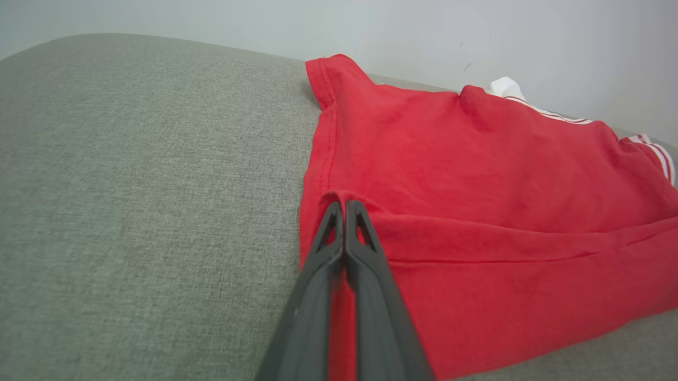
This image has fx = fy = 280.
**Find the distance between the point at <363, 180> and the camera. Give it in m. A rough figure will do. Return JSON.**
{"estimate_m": 0.17}

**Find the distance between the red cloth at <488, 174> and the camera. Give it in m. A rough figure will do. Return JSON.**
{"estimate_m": 0.20}

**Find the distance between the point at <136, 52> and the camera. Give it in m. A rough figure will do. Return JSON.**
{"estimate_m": 0.26}

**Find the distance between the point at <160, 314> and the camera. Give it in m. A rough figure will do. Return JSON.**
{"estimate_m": 0.11}

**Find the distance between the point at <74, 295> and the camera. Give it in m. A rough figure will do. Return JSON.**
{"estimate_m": 0.11}

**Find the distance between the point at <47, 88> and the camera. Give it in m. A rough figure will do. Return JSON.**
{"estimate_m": 0.19}

